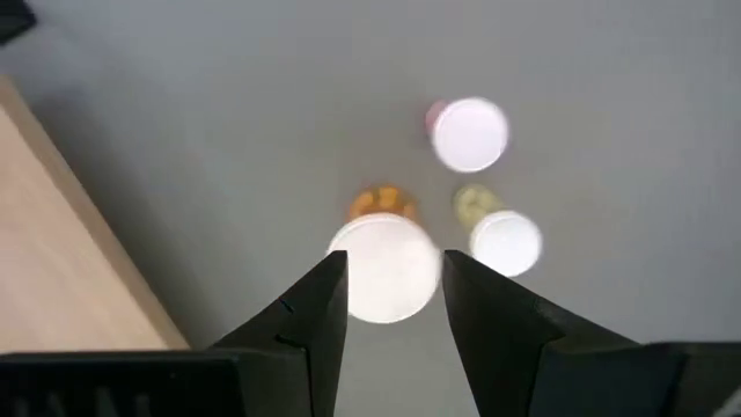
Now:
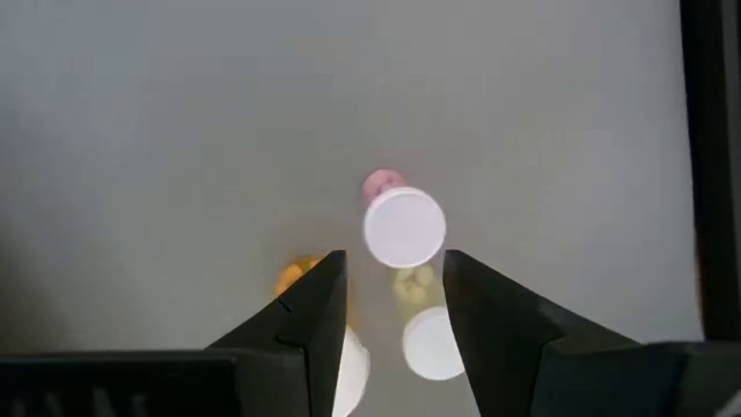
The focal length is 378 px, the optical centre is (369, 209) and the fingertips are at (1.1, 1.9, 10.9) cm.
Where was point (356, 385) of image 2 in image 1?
[429, 277]
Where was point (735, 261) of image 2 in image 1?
out of view
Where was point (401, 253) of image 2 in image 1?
[468, 157]
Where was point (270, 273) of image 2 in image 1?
[345, 199]
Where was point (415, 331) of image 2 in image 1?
[482, 231]
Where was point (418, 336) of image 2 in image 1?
[485, 235]
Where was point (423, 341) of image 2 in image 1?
[490, 239]
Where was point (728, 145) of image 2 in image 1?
out of view
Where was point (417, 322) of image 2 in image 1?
[484, 223]
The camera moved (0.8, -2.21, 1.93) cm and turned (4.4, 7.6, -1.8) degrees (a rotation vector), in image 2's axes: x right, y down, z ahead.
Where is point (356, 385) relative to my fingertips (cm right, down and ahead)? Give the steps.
In image 1: (429, 277)
Lens distortion: small
Without the rotation = (429, 277) rotated by (-4.4, -7.6, 1.8) degrees = (376, 308)
Parallax in y = 308 − 385 = -77 px
Pixels from centre = 308 − 209 = 99 px
Depth = (focal length × move down − pixels from centre × move ahead) / parallax = (378 × (-2.21) − 99 × 1.93) / (-77) = (-835.38 − 191.07) / (-77) = -1026.45 / (-77) = 13.3 cm
Right of the camera = (x − centre x) × depth / focal length = (356 − 369) × 13.3 / 378 = -0.5 cm
Down from the camera = (y − centre y) × depth / focal length = (385 − 209) × 13.3 / 378 = 6.2 cm
Offset = (right, down, depth) − fingertips = (-0.5, 6.2, 13.3) − (1.1, 1.9, 10.9) = (-1.6, 4.3, 2.4) cm
Is that point where the fingertips would close? no
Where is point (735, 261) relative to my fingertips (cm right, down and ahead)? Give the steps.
In image 1: out of view, so can't triangulate
Estimated depth ≈ 19.3 cm
Right of the camera ≈ 19.0 cm
Down from the camera ≈ 2.7 cm
Offset = (right, down, depth) − fingertips = (19.0, 2.7, 19.3) − (1.1, 1.9, 10.9) = (17.9, 0.8, 8.4) cm
Is that point where the fingertips would close? no
